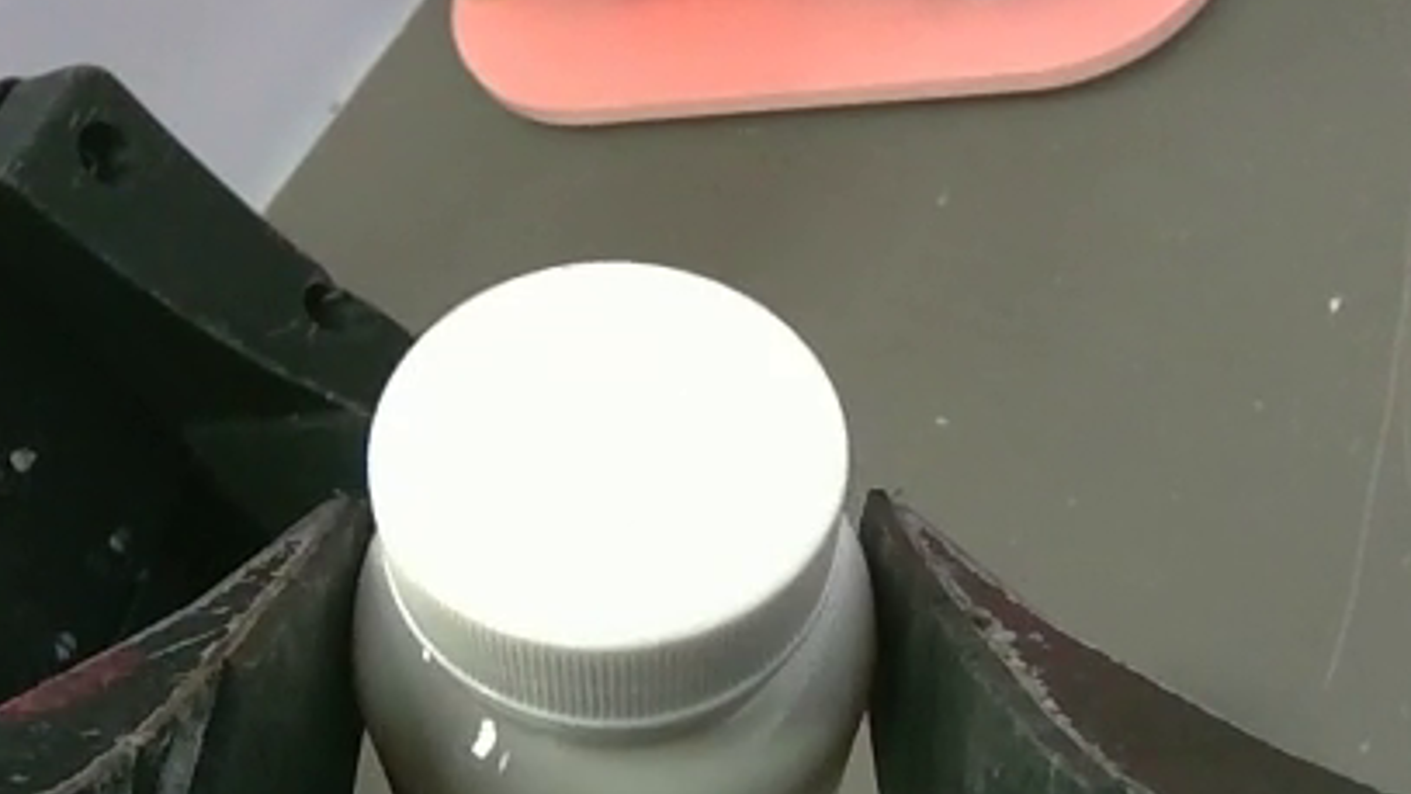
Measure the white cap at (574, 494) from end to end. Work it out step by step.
Physical span ~ 3.7 cm
Edges: (372, 494), (844, 494)
Span in pixels = 844 - 372 = 472 px
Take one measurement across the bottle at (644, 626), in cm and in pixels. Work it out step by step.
Physical span ~ 4.8 cm
Edges: (357, 606), (872, 643)
Span in pixels = sqrt((872 - 357)**2 + (643 - 606)**2) = 516 px
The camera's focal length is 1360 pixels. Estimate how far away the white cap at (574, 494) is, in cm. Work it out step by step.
Distance from the camera = focal length * physical span / span in pixels = 1360 * 3.7 / 472 = 10.7 cm
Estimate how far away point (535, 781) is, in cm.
11.5
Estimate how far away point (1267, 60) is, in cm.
58.9
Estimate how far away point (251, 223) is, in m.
0.167
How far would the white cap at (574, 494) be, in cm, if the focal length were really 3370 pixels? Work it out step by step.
Distance from the camera = focal length * physical span / span in pixels = 3370 * 3.7 / 472 = 26.4 cm
